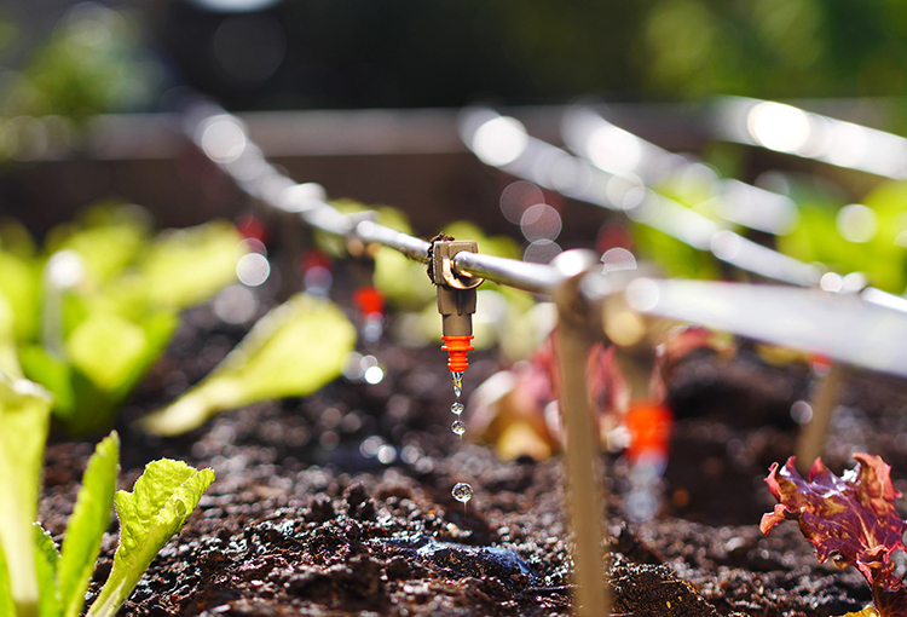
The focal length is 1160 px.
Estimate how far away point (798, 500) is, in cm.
25.3
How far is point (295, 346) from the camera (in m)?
0.366
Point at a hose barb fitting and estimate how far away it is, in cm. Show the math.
Position in the image: (454, 298)
Edges: (449, 236), (461, 372)
Span in the image = sqrt((461 - 449)^2 + (372 - 236)^2) = 137 px
Physical span ≈ 2.9 cm
Depth = focal length * physical span / span in the image = 1160 * 2.9 / 137 = 24.6 cm
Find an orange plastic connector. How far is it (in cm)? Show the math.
Position in the image: (648, 428)
Edges: (637, 457), (652, 403)
Span in the image = sqrt((652 - 637)^2 + (457 - 403)^2) = 56 px
Physical span ≈ 1.4 cm
Depth = focal length * physical span / span in the image = 1160 * 1.4 / 56 = 29.0 cm
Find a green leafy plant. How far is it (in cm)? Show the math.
Position in the image: (267, 364)
Edges: (146, 430), (345, 318)
Span in the image = sqrt((345 - 146)^2 + (430 - 318)^2) = 228 px
Physical span ≈ 7.2 cm
Depth = focal length * physical span / span in the image = 1160 * 7.2 / 228 = 36.6 cm
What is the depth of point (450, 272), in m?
0.247
